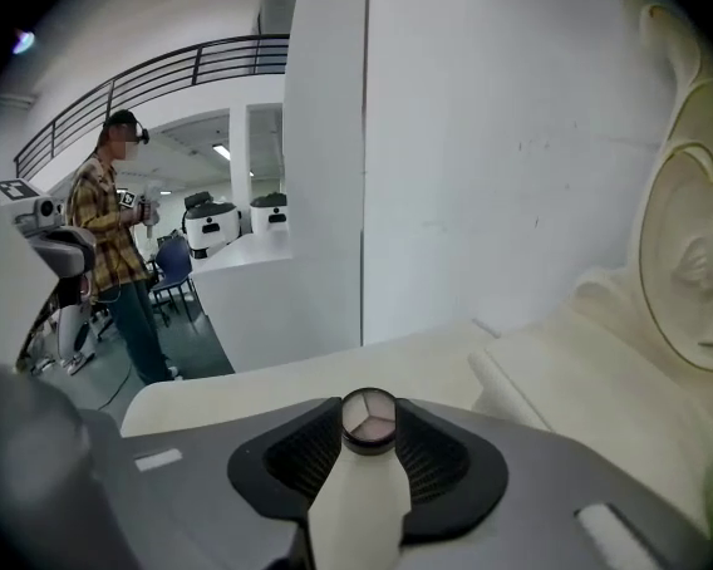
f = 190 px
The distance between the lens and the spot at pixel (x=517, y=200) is 17.5 centimeters.
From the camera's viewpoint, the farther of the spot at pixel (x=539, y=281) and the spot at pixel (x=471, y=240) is the spot at pixel (x=471, y=240).
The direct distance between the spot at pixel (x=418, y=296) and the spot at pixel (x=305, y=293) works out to 43.9 centimeters.
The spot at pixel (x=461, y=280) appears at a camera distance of 28.7 centimeters.
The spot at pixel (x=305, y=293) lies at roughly 70.0 centimeters from the camera.
